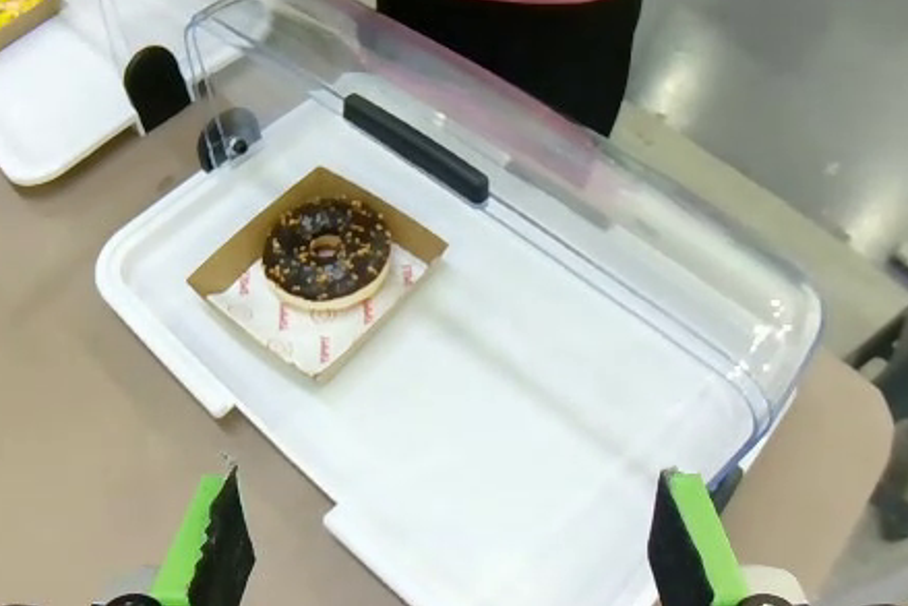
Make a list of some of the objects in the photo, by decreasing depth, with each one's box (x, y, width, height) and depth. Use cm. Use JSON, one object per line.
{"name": "cardboard food tray", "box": [188, 168, 259, 215], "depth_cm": 53.5}
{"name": "chocolate donut", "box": [263, 199, 128, 111], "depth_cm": 53.3}

